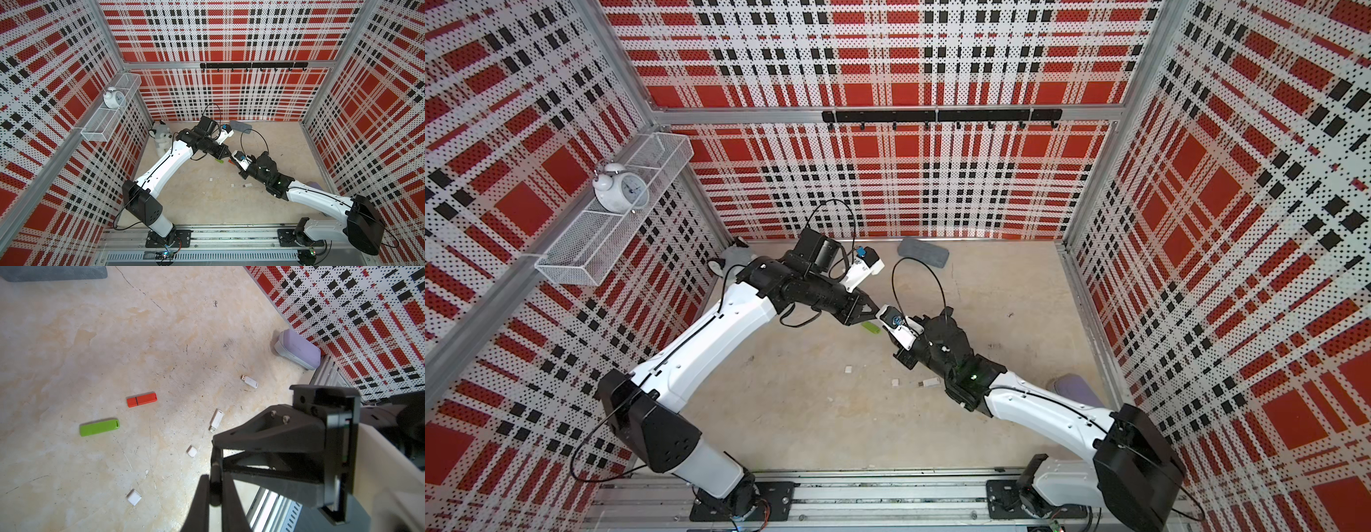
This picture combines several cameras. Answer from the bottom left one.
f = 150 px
the lilac case near 299,350 depth from viewpoint (centimetres): 48
the lilac case near 299,350 - width (centimetres): 8
the green drive near 100,427 depth estimate (centimetres): 27
the red drive near 142,400 distance to camera (centimetres): 31
